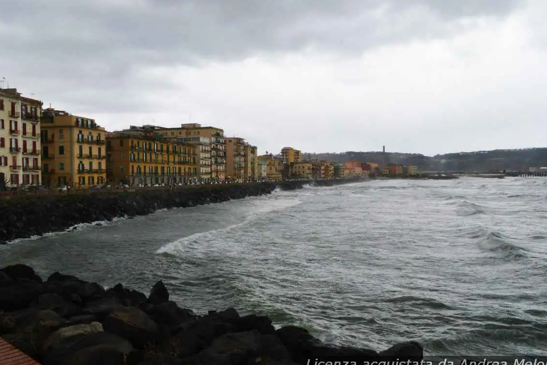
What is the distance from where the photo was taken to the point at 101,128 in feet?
212

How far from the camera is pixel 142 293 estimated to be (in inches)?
507

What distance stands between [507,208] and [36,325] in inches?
2032

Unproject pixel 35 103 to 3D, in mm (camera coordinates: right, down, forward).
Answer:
(-28644, -9530, 51625)

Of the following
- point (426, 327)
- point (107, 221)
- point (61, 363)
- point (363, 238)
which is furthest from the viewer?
point (107, 221)

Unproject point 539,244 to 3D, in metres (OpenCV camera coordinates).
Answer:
(14.14, 3.28, 23.00)

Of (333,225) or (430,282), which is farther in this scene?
(333,225)

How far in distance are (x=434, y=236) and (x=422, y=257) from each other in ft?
24.5

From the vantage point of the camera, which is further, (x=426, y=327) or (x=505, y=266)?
(x=505, y=266)

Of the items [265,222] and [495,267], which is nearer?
[495,267]

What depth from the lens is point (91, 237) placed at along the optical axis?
25950mm

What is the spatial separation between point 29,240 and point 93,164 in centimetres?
4030

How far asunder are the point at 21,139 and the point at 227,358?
5086 centimetres

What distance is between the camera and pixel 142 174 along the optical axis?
76.7 metres

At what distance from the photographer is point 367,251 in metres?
20.9

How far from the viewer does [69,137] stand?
2289 inches

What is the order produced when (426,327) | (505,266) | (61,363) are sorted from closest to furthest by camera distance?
(61,363) < (426,327) < (505,266)

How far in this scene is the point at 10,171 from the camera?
4659 centimetres

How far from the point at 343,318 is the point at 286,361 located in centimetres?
431

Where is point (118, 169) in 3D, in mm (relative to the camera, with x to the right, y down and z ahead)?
(-26507, -2229, 73316)

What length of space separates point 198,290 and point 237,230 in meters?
15.3

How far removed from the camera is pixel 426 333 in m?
10.4

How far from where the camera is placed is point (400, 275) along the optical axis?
15.7 m
